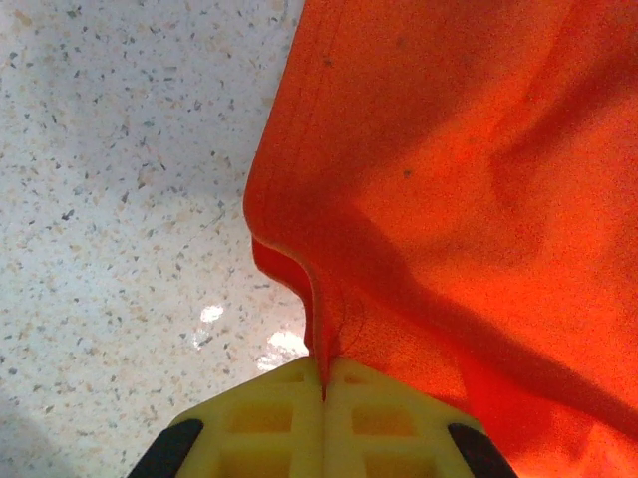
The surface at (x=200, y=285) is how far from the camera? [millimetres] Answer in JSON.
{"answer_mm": 160}
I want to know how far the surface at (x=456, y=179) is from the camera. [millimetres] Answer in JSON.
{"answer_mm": 146}
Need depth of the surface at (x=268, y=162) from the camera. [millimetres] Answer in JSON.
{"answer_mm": 149}
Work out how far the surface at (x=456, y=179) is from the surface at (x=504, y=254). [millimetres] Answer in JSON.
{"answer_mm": 34}
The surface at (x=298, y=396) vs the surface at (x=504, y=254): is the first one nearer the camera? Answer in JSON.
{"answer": true}
